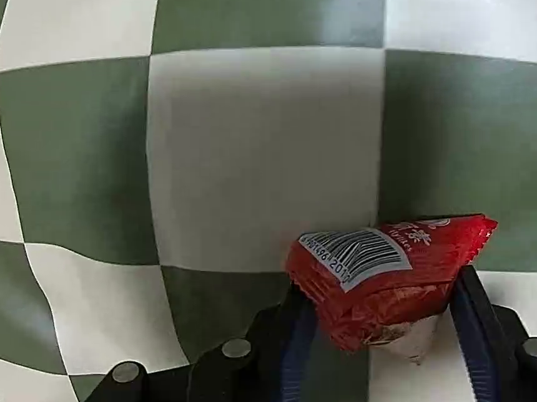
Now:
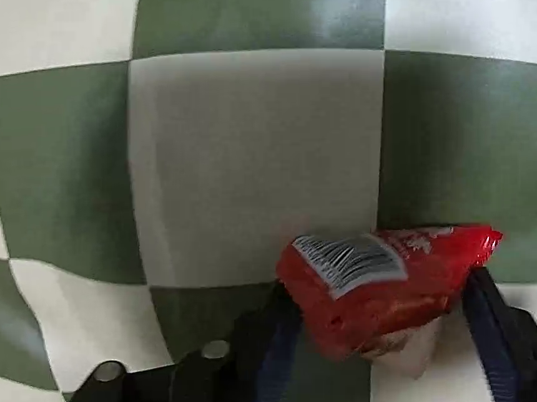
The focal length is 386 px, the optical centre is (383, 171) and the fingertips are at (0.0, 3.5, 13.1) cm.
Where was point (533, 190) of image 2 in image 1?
[525, 181]
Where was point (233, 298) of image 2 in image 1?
[243, 281]
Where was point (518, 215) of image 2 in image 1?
[512, 207]
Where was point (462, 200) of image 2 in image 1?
[459, 192]
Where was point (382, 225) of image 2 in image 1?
[383, 218]
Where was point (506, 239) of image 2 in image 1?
[502, 228]
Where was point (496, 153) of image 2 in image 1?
[490, 148]
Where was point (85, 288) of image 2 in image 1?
[98, 272]
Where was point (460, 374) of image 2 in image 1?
[452, 365]
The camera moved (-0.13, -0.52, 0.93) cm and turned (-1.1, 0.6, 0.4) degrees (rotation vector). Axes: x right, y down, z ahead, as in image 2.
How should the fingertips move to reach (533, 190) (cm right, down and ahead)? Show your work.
In image 1: (525, 181)
Lens distortion: small
With the camera's turn undone = (525, 181) rotated by (1.1, -0.6, -0.4) degrees = (520, 173)
Shift in y = 173 − 190 = -17 px
Pixels from centre = 173 − 171 = 2 px
Depth = (focal length × move down − pixels from centre × move ahead) ÷ shift = (386 × (-0.52) − 2 × 0.93) ÷ (-17) = (-200.72 − 1.86) ÷ (-17) = -202.58 ÷ (-17) = 11.9 cm
Right of the camera ≈ 4.9 cm
Down from the camera ≈ 0.6 cm
Offset = (right, down, depth) − fingertips = (4.9, 0.6, 11.9) − (0.0, 3.5, 13.1) = (4.9, -2.9, -1.2) cm
Would closing now pinch that exact spot? no
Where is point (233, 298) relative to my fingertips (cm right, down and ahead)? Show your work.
In image 1: (243, 281)
Lens distortion: too large to triangulate
Depth by eye ≈ 11.4 cm
Right of the camera ≈ -4.9 cm
Down from the camera ≈ 4.1 cm
Offset = (right, down, depth) − fingertips = (-4.9, 4.1, 11.4) − (0.0, 3.5, 13.1) = (-4.9, 0.6, -1.7) cm
Would closing now pinch that exact spot? maybe
